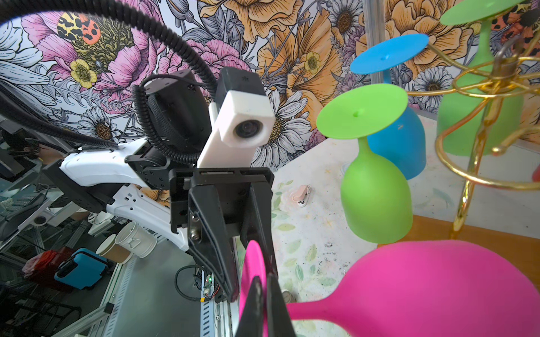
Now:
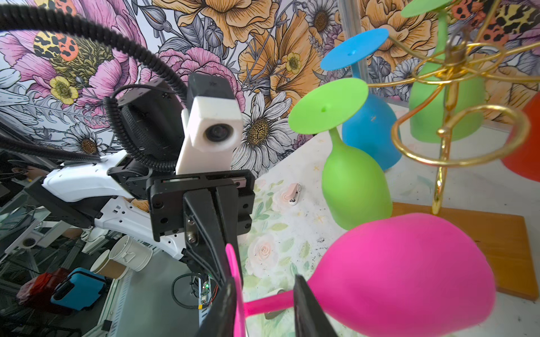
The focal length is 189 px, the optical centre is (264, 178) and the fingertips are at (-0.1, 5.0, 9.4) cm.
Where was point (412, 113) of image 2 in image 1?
[455, 126]
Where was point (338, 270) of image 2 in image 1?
[367, 288]
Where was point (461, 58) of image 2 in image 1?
[510, 72]
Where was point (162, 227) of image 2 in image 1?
[180, 219]
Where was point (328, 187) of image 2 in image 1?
[347, 193]
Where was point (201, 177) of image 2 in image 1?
[235, 172]
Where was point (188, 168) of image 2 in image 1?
[211, 162]
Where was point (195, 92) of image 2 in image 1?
[228, 86]
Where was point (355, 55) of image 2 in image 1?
[388, 60]
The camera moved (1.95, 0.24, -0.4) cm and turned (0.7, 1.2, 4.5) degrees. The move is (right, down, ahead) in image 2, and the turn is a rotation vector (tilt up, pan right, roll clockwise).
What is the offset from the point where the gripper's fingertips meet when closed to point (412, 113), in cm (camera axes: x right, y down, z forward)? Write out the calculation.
In image 1: (455, 126)
Lens distortion: small
With the camera's turn undone = (455, 126) rotated by (-0.7, -1.2, -4.5) degrees = (442, 115)
Disparity in x = 442 − 412 = 30 px
Pixels from centre = 442 − 264 = 178 px
Depth = (focal length × move right − pixels from centre × move ahead) / disparity = (189 × 1.95 − 178 × (-0.4)) / 30 = (368.55 − (-71.2)) / 30 = 439.75 / 30 = 14.7 cm
Right of the camera ≈ 11.5 cm
Down from the camera ≈ -4.8 cm
Offset = (right, down, depth) − fingertips = (11.5, -4.8, 14.7) − (-0.1, 5.0, 9.4) = (11.6, -9.8, 5.3) cm
Between the fingers? no
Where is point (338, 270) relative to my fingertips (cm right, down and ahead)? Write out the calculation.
In image 1: (367, 288)
Lens distortion: small
With the camera's turn undone = (367, 288) rotated by (-0.7, -1.2, -4.5) degrees = (371, 282)
Disparity in x = 371 − 338 = 33 px
Pixels from centre = 371 − 264 = 107 px
Depth = (focal length × move right − pixels from centre × move ahead) / disparity = (189 × 1.95 − 107 × (-0.4)) / 33 = (368.55 − (-42.8)) / 33 = 411.35 / 33 = 12.5 cm
Right of the camera ≈ 4.9 cm
Down from the camera ≈ 5.7 cm
Offset = (right, down, depth) − fingertips = (4.9, 5.7, 12.5) − (-0.1, 5.0, 9.4) = (5.0, 0.7, 3.1) cm
Between the fingers? no
